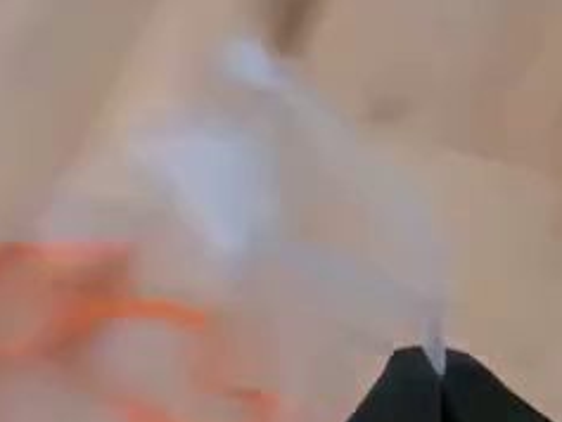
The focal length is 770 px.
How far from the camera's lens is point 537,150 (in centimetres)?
20.7

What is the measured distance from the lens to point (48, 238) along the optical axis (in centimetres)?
22.3

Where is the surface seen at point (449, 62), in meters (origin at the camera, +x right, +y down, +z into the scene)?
(0.049, -0.043, 0.223)

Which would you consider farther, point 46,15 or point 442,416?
point 46,15

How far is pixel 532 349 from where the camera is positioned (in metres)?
0.187

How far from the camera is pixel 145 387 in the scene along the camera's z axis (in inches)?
7.93

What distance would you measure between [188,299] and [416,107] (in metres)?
0.083

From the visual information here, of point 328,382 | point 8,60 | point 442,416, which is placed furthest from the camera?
point 8,60

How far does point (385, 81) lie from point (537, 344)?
87 mm

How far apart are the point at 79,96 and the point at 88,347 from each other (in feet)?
0.256

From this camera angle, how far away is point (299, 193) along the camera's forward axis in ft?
0.705

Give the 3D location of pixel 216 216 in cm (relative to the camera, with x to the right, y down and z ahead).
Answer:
(-1.7, 0.2, 21.7)

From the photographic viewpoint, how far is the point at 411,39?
0.748 feet

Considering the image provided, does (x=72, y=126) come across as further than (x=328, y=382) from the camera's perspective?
Yes

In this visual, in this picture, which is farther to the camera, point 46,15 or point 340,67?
point 46,15

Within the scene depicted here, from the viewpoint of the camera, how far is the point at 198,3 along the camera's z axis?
0.246 meters

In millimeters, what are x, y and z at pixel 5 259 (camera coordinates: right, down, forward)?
(-76, 14, 223)

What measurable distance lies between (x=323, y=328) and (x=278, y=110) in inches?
2.62

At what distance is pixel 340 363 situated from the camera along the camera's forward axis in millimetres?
194

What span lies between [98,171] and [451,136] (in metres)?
0.102

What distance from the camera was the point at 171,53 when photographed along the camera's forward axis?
24.1 cm

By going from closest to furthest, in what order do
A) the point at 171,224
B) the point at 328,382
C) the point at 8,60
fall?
1. the point at 328,382
2. the point at 171,224
3. the point at 8,60

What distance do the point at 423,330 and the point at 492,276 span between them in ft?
0.076
